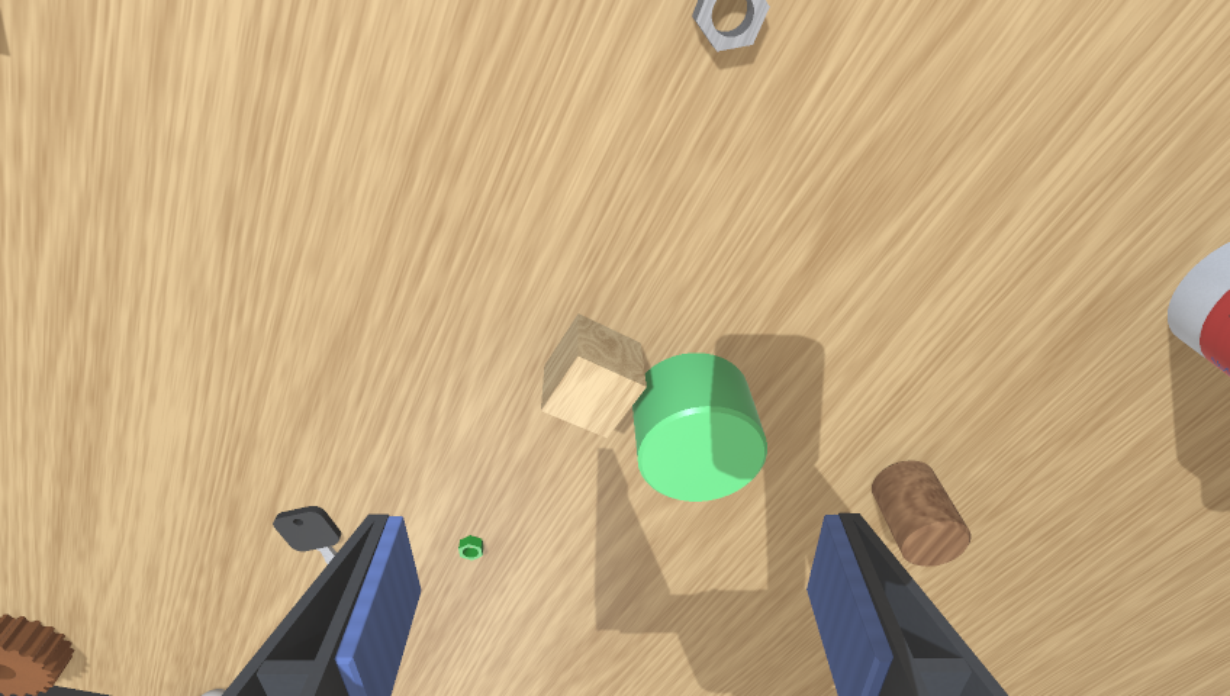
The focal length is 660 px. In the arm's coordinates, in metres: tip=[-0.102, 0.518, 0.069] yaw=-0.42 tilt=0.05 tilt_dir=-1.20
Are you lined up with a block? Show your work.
Block: at (592, 376)
Spot straight below the gripper: (597, 219)
Error right in the image ≈ -0.003 m
Error up in the image ≈ -0.042 m
Image right, in the arm's axes = (cos(yaw), sin(yaw)) = (cos(-0.42), sin(-0.42)) = (0.913, -0.408)
Image up, in the arm's axes = (-sin(yaw), cos(yaw)) = (0.408, 0.913)
Move = error right × image right + error up × image up = -0.003 × (0.913, -0.408) + (-0.042) × (0.408, 0.913) = (-0.020, -0.037) m
Target = tip + move = (-0.102, 0.518) + (-0.020, -0.037) = (-0.122, 0.481) m
Distance to move = √((-0.020)² + (-0.037)²) = 0.042 m
Lined up (within 0.02 m)? 0.042 ≥ 0.02, so no
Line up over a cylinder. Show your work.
Cylinder: at (698, 428)
Spot straight below the gripper: (597, 219)
Error right in the image ≈ 0.031 m
Error up in the image ≈ -0.059 m
Image right, in the arm's axes = (cos(yaw), sin(yaw)) = (cos(-0.42), sin(-0.42)) = (0.913, -0.408)
Image up, in the arm's axes = (-sin(yaw), cos(yaw)) = (0.408, 0.913)
Move = error right × image right + error up × image up = 0.031 × (0.913, -0.408) + (-0.059) × (0.408, 0.913) = (0.004, -0.067) m
Target = tip + move = (-0.102, 0.518) + (0.004, -0.067) = (-0.098, 0.451) m
Distance to move = √(0.004² + (-0.067)²) = 0.067 m
Already lined up (within 0.02 m)? 0.067 ≥ 0.02, so no
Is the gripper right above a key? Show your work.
Key: at (309, 529)
Spot straight below the gripper: (597, 219)
Error right in the image ≈ -0.123 m
Error up in the image ≈ -0.135 m
Image right, in the arm's axes = (cos(yaw), sin(yaw)) = (cos(-0.42), sin(-0.42)) = (0.913, -0.408)
Image up, in the arm's axes = (-sin(yaw), cos(yaw)) = (0.408, 0.913)
Move = error right × image right + error up × image up = -0.123 × (0.913, -0.408) + (-0.135) × (0.408, 0.913) = (-0.167, -0.073) m
Target = tip + move = (-0.102, 0.518) + (-0.167, -0.073) = (-0.269, 0.445) m
Distance to move = √((-0.167)² + (-0.073)²) = 0.182 m
Lined up (within 0.02 m)? 0.182 ≥ 0.02, so no
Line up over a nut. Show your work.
Nut: at (737, 34)
Spot straight below the gripper: (597, 219)
Error right in the image ≈ 0.036 m
Error up in the image ≈ 0.053 m
Image right, in the arm's axes = (cos(yaw), sin(yaw)) = (cos(-0.42), sin(-0.42)) = (0.913, -0.408)
Image up, in the arm's axes = (-sin(yaw), cos(yaw)) = (0.408, 0.913)
Move = error right × image right + error up × image up = 0.036 × (0.913, -0.408) + 0.053 × (0.408, 0.913) = (0.054, 0.034) m
Target = tip + move = (-0.102, 0.518) + (0.054, 0.034) = (-0.048, 0.552) m
Distance to move = √(0.054² + 0.034²) = 0.064 m
Already lined up (within 0.02 m)? 0.064 ≥ 0.02, so no
